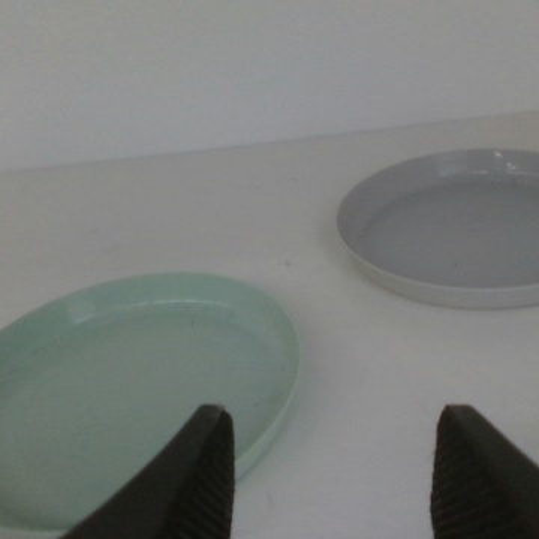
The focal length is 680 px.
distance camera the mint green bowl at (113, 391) 35.8 centimetres.
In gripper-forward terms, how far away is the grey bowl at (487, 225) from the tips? 34.2 centimetres.
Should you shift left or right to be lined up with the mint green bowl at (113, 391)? Left.
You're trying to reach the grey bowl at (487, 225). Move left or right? Right.
